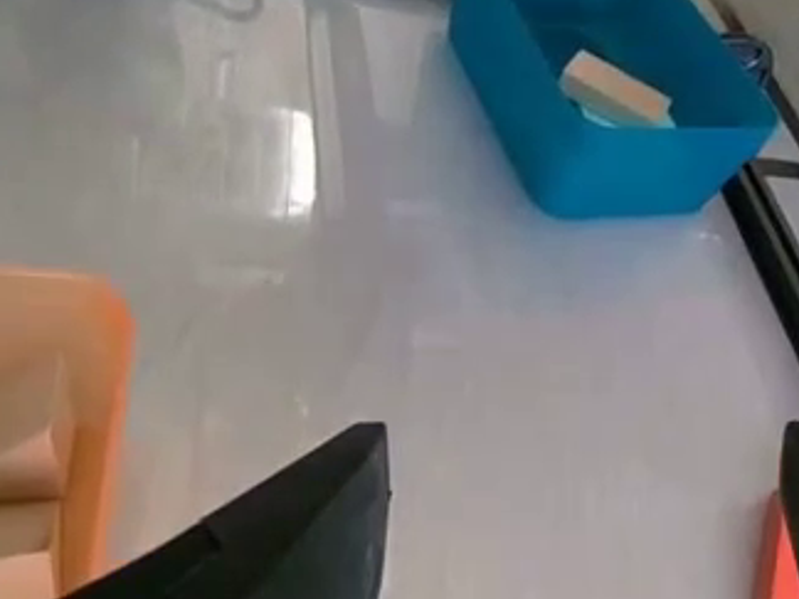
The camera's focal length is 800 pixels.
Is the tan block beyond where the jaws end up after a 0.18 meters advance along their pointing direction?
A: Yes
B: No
A

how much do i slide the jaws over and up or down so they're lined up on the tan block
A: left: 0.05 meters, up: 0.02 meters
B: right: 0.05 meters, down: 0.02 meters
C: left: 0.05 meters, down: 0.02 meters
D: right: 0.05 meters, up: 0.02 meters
D

